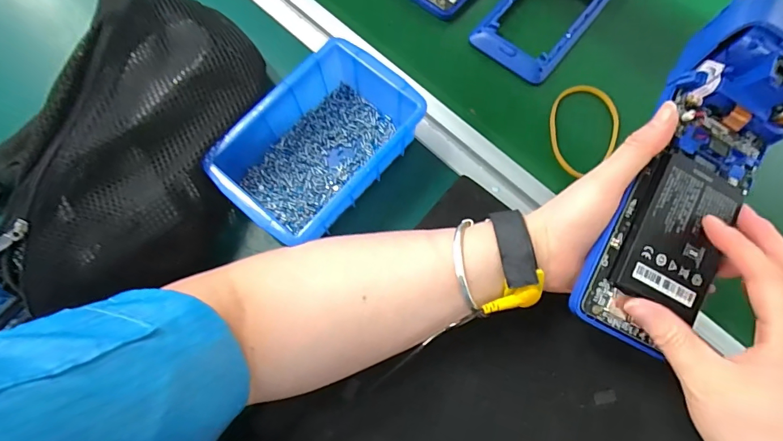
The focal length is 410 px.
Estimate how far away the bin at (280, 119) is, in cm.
32.1
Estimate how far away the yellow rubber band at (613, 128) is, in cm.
35.7
